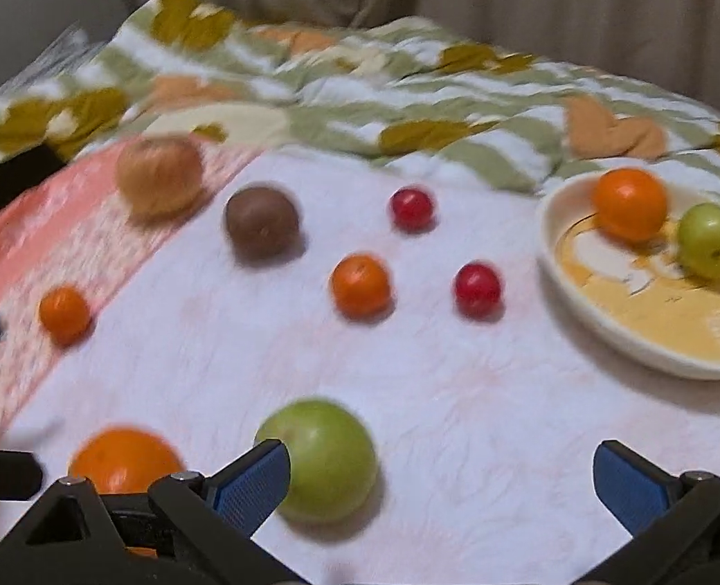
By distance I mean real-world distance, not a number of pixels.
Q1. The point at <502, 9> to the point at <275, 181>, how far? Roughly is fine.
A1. Approximately 1.22 meters

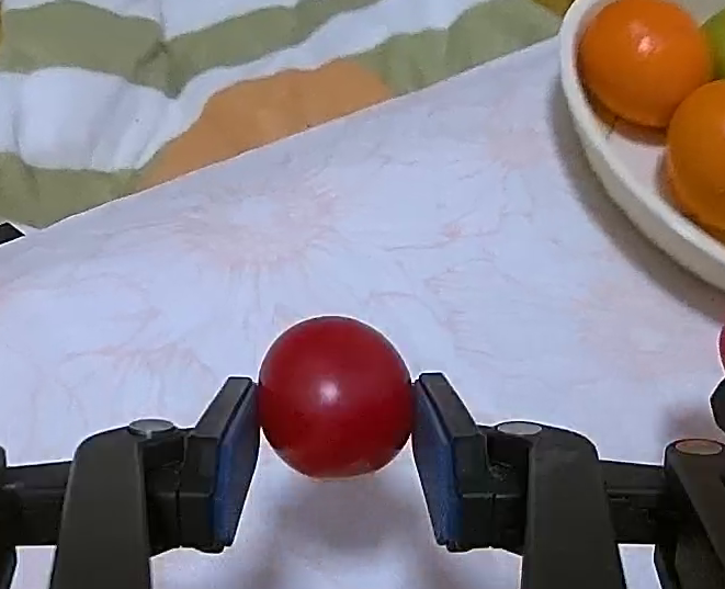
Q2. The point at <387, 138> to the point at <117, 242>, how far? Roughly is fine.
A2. Approximately 0.11 meters

